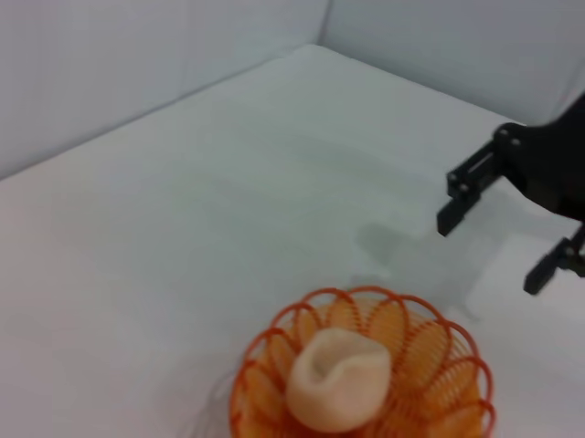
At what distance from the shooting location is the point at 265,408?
12.57 inches

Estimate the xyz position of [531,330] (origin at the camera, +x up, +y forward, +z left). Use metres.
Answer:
(-0.089, 0.456, -0.199)

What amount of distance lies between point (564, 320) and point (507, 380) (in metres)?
0.11

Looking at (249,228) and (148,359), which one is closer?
(148,359)

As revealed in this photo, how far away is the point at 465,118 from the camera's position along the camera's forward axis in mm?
793

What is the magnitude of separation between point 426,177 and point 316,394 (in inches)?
15.07

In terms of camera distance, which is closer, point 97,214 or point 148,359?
point 148,359

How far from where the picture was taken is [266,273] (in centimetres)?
43.3

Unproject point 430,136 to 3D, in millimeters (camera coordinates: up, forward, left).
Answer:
(109, 714, -185)

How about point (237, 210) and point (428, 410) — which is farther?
point (237, 210)

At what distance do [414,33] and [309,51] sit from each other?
0.520ft

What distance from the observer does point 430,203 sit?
579 millimetres

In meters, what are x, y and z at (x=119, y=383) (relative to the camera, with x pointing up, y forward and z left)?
(-0.095, 0.326, 0.097)

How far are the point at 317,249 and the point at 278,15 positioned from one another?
39.6 centimetres

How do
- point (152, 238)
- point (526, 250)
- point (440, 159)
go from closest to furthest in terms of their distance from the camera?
point (152, 238) < point (526, 250) < point (440, 159)

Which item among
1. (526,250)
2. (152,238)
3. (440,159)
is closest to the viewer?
(152,238)

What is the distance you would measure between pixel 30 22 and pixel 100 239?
162 mm

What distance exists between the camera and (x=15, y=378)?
31.4cm

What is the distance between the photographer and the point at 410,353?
1.229ft

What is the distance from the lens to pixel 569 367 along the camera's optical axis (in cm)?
43.3

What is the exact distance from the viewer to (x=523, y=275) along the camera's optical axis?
1.698ft

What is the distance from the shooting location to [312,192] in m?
0.54

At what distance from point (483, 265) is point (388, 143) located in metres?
0.21
